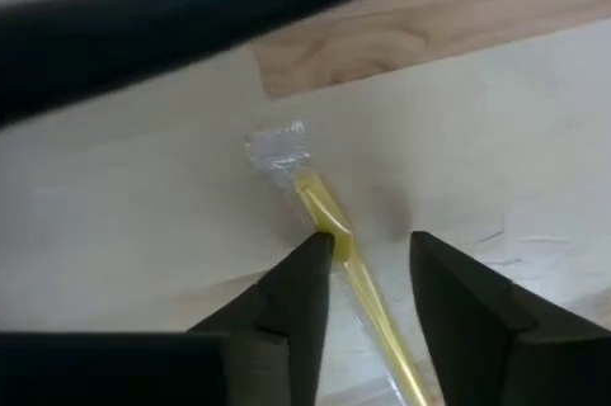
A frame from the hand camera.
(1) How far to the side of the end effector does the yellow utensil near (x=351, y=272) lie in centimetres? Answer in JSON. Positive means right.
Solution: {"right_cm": -0.6}
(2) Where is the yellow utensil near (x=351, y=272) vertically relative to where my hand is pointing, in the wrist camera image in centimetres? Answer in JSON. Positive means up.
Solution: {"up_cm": -0.7}
